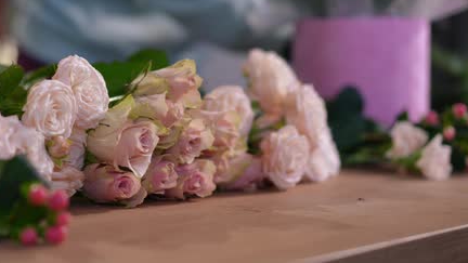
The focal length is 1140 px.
The maximum extent of the pink vase is roughly 18.7 cm.
The camera sees the green leaf at [9, 188] at a depth of 90.2 cm.
Looking at the pink vase and the bunch of roses at [153, 142], the camera sits closer to the bunch of roses.
The breadth of the bunch of roses at [153, 142] is about 15.0 cm.
